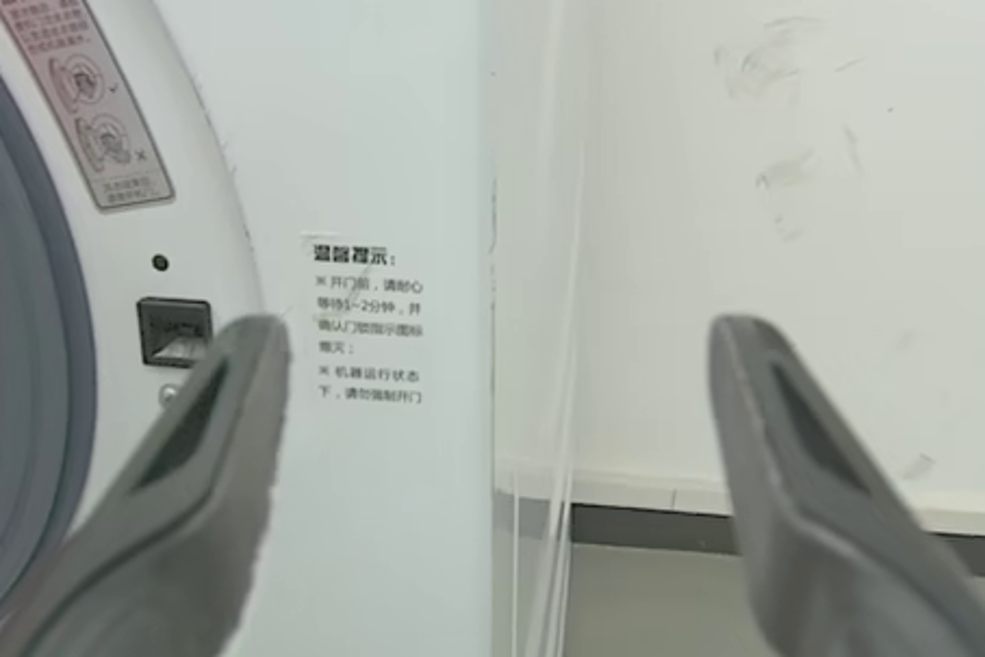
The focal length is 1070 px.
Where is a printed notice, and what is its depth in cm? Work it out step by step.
Position in the image: (367, 291)
Edge pixels: (366, 245), (375, 405)
Span in the image = √((375 − 366)² + (405 − 245)²) = 160 px
True span ≈ 4.7 cm
Distance from the camera = focal length × true span ÷ span in the image = 1070 × 4.7 ÷ 160 = 31.4 cm
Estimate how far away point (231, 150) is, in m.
0.28
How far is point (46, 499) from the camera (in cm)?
35.9
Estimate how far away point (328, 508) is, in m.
0.32
